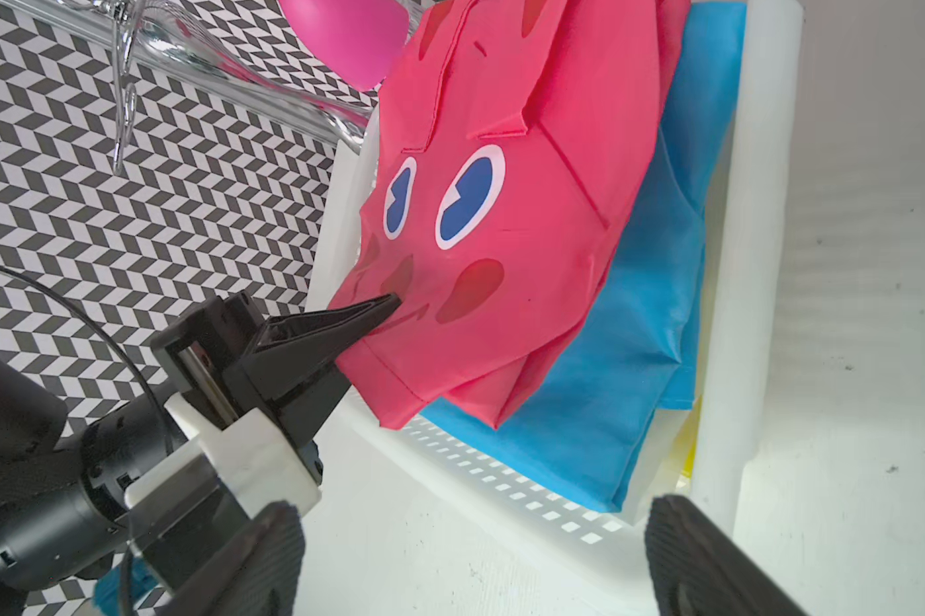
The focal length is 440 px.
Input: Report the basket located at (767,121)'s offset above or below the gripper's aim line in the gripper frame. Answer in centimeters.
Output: For the arm to point straight at the basket located at (767,121), its up/down shift in the tool frame is 5.9 cm up.
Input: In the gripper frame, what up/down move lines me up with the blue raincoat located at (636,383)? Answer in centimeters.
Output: For the arm to point straight at the blue raincoat located at (636,383), its up/down shift in gripper coordinates is 3.9 cm down.
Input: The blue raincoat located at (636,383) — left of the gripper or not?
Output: No
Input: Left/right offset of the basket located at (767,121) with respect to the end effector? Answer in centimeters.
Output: Relative to the jaws, the side-to-side position of the basket located at (767,121) is 10.5 cm to the right.
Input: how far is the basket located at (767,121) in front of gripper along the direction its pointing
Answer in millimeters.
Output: For the fingertips to be even with the basket located at (767,121), the arm must advance 86 mm.
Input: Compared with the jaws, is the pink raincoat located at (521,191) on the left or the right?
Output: Relative to the end effector, the pink raincoat located at (521,191) falls on the right.
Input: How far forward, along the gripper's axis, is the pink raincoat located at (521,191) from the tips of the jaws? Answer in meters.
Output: To be level with the pink raincoat located at (521,191), the gripper must still advance 0.101 m.
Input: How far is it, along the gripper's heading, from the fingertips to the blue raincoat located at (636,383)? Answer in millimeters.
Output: The fingertips would draw level with the blue raincoat located at (636,383) after a forward move of 81 mm.
